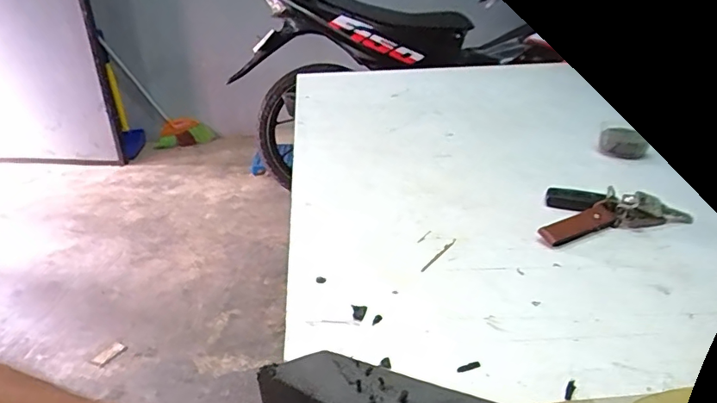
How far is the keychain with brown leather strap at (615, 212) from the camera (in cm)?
46.0
